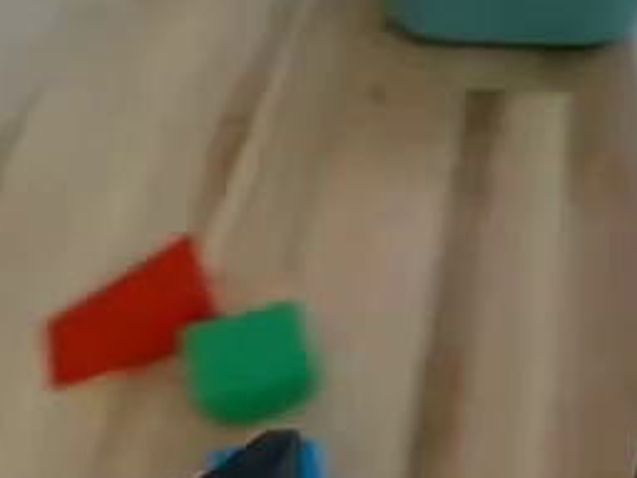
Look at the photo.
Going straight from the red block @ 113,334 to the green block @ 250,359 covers 2 in.
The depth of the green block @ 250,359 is 10 in.
